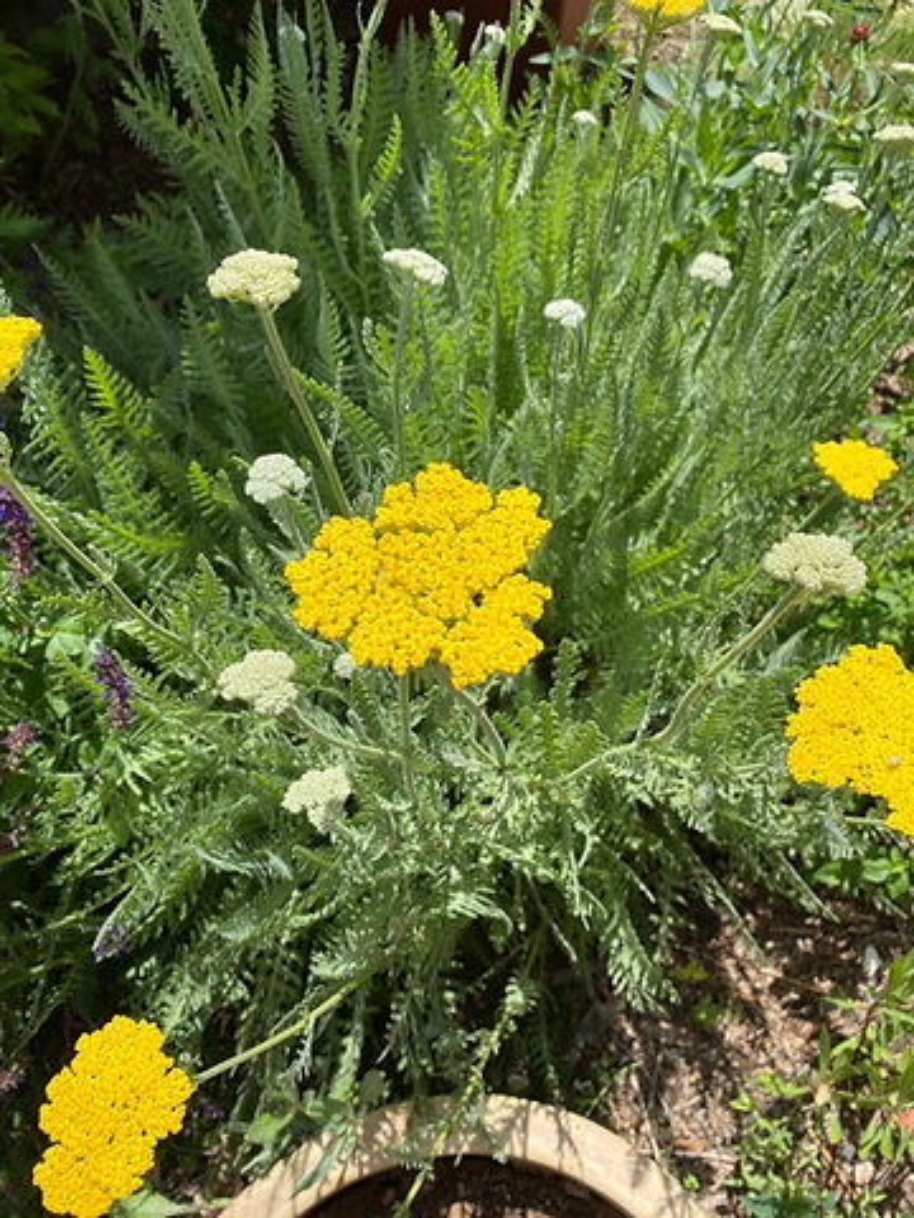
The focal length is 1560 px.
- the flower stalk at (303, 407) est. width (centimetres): 0.4
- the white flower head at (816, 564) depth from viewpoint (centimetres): 62.5
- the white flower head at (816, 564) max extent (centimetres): 4.0
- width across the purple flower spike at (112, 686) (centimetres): 1.5
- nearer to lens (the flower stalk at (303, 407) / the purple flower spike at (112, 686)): flower stalk
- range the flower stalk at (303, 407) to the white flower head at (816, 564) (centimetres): 22.3
